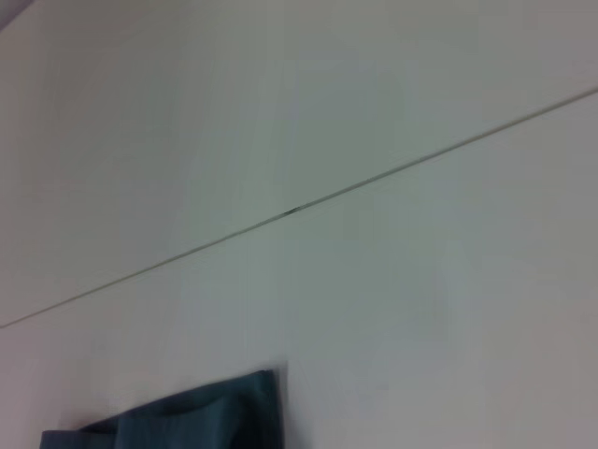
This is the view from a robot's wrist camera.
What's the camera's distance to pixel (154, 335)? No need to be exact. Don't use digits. forty-nine centimetres
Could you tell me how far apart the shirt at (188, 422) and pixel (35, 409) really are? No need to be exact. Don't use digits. twenty-four centimetres
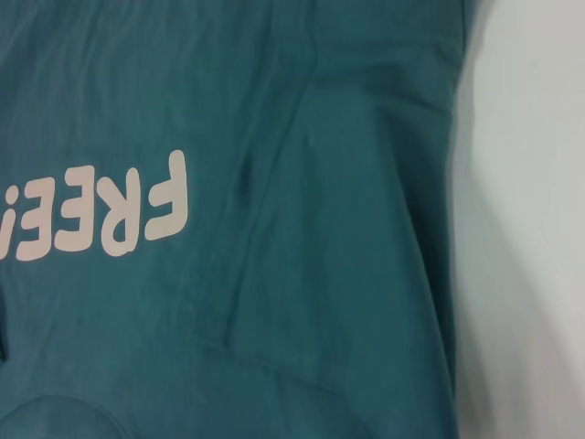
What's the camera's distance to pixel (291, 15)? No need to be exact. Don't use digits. twenty-nine centimetres
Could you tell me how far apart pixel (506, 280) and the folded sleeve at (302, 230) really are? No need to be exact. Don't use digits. nine centimetres
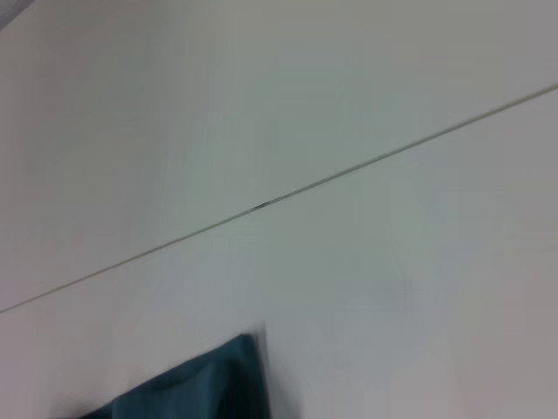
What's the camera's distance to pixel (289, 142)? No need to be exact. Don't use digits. forty-six centimetres
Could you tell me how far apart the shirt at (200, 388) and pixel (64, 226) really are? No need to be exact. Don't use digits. thirty-three centimetres
